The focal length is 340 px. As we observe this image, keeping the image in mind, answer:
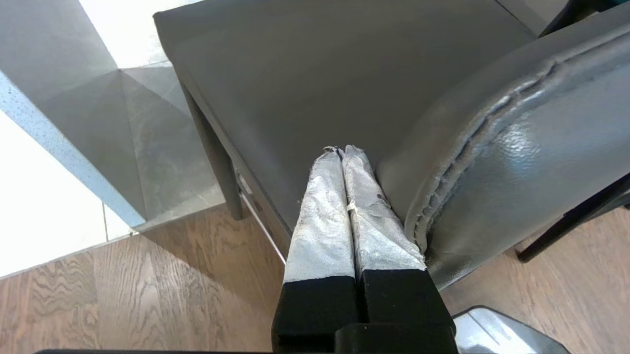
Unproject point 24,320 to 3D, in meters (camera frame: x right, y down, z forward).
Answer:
(-0.620, 0.307, 0.707)

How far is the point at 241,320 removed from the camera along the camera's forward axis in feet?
2.510

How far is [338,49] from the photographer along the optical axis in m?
0.381

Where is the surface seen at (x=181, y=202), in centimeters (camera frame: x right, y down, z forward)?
(-35.0, 6.7, 87.8)

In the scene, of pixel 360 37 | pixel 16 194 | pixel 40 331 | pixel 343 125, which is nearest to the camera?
pixel 343 125

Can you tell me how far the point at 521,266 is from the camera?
3.008 feet

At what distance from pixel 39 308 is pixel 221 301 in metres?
0.386

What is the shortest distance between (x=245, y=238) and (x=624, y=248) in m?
1.110

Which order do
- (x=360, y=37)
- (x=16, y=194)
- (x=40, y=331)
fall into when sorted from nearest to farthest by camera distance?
(x=360, y=37)
(x=40, y=331)
(x=16, y=194)

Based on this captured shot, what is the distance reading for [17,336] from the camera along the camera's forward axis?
69.3cm

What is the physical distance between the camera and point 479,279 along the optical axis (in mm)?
879

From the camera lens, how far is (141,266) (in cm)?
78.9

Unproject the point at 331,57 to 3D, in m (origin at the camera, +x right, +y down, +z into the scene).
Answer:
(0.018, -0.132, 0.372)

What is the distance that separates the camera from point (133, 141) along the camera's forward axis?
3.088 feet

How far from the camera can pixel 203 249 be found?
828mm

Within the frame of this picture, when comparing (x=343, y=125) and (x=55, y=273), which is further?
(x=55, y=273)

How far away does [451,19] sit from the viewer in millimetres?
431

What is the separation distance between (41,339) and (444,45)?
93.2cm

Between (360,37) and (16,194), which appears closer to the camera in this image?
(360,37)

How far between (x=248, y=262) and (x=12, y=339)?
0.501m

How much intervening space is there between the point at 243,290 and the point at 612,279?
3.366 ft

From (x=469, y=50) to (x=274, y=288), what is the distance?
0.649 m

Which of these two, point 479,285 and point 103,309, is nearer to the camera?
point 103,309
